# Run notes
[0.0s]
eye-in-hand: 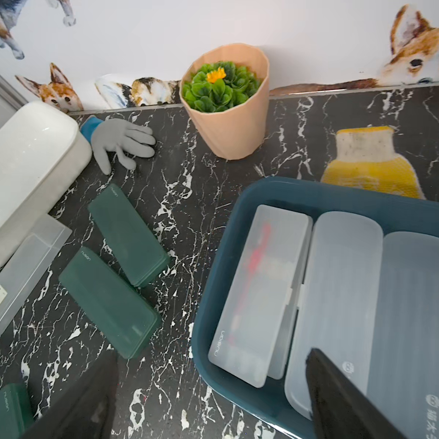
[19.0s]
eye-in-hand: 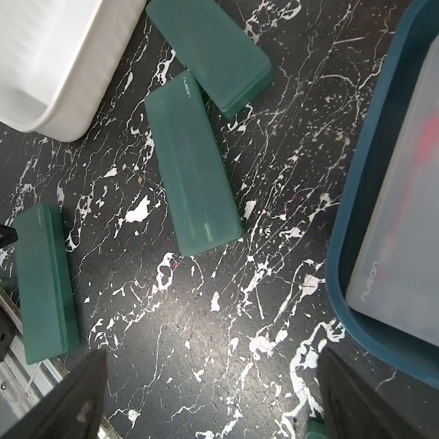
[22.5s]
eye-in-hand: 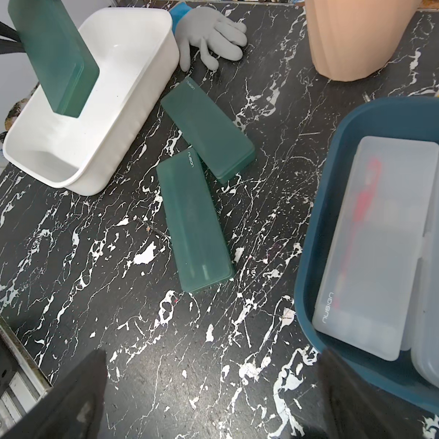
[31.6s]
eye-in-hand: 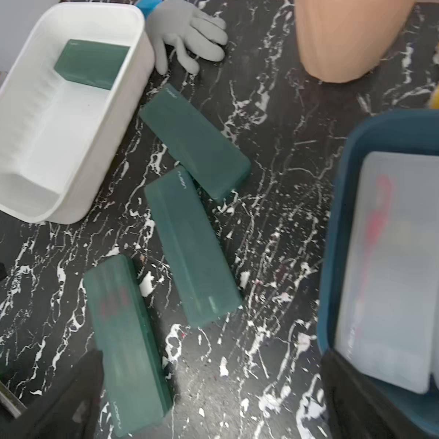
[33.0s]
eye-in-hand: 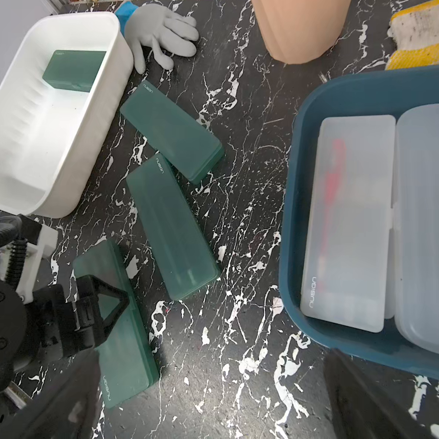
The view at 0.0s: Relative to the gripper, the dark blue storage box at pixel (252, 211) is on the right.
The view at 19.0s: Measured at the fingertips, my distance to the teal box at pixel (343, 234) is 12.2 centimetres.
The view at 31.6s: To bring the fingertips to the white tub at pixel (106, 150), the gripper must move 16.7 centimetres to the left, 0.8 centimetres up and 32.1 centimetres forward.
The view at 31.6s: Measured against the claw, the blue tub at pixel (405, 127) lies right.
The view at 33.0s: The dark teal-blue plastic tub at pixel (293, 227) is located 17.8 centimetres from the end effector's fingertips.
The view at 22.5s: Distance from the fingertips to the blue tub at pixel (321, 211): 19.3 centimetres.
